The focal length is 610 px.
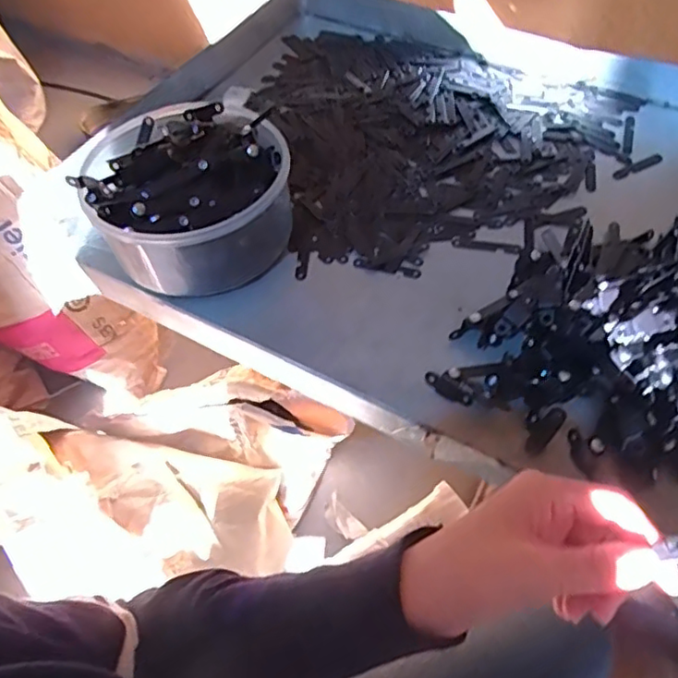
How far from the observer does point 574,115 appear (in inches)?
21.34

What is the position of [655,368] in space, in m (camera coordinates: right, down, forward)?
(0.184, 0.017, 0.344)

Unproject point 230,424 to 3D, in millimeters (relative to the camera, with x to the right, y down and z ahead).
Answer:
(-187, 148, 1067)

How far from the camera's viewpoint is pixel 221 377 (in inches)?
41.51

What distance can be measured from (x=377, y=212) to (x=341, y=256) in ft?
0.169

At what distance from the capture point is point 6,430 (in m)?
1.038

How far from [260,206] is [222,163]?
0.047 meters

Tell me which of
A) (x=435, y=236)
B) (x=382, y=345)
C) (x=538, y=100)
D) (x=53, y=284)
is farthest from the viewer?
(x=53, y=284)

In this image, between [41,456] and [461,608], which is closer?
[461,608]

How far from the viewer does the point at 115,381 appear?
1.386m

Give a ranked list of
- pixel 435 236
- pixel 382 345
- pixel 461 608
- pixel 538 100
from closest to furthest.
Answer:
1. pixel 461 608
2. pixel 382 345
3. pixel 435 236
4. pixel 538 100

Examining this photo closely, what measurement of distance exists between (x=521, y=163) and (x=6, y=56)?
2001 mm

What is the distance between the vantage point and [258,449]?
3.597 ft

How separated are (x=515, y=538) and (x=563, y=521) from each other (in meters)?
0.033

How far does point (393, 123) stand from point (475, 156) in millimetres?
86

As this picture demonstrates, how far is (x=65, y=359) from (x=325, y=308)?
104.9 centimetres

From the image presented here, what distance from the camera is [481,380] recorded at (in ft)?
1.272

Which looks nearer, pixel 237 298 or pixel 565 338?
pixel 565 338

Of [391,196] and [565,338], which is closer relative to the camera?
[565,338]

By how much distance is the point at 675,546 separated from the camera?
0.824ft

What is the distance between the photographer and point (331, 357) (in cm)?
41.2

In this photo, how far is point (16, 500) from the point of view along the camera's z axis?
3.102 feet

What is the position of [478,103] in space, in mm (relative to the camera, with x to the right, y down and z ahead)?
(132, -222, 560)
